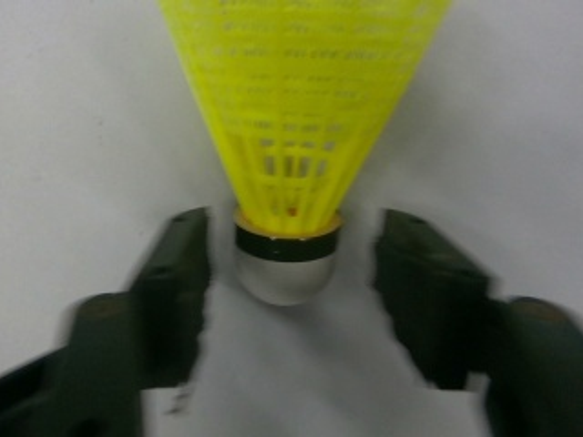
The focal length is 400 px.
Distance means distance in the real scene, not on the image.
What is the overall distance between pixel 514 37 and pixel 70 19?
12.2cm

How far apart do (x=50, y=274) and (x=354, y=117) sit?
0.098 m

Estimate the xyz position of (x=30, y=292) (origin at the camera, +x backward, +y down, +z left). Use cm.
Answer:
(-11.2, 2.2, 7.9)

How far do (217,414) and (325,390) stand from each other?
3.5cm

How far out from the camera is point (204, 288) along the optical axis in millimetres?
87

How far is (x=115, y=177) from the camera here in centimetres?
10.9

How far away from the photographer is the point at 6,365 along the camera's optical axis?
0.115 metres

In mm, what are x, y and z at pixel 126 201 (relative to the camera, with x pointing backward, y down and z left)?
(-111, -5, 48)

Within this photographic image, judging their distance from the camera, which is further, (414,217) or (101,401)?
(414,217)

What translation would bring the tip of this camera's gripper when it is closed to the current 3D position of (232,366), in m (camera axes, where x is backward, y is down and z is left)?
(-0.008, 0.039, 0.017)

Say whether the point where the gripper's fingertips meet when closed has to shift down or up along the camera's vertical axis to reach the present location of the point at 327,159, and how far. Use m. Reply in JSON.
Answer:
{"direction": "up", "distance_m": 0.019}

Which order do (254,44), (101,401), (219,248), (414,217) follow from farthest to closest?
1. (219,248)
2. (414,217)
3. (254,44)
4. (101,401)

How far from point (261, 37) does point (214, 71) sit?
0.012 meters

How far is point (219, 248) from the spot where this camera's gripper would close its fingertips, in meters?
0.020

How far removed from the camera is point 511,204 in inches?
4.77

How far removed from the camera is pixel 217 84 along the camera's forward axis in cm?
7.5

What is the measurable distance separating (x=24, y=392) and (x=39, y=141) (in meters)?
0.076

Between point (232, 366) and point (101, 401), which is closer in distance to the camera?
point (101, 401)

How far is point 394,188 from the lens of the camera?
117mm

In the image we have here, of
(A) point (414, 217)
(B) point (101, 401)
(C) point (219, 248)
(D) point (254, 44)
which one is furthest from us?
(C) point (219, 248)

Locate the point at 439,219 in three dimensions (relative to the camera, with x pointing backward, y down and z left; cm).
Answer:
(-12.0, 0.0, -4.3)

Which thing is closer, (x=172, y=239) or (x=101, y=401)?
(x=101, y=401)

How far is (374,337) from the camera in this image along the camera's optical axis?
12.3 centimetres

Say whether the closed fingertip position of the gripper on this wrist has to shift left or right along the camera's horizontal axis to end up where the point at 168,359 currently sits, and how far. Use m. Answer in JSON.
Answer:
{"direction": "left", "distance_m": 0.020}

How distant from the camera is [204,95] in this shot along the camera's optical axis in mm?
78

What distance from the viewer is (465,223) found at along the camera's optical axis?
0.396 feet

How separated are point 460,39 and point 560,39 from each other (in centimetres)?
2.8
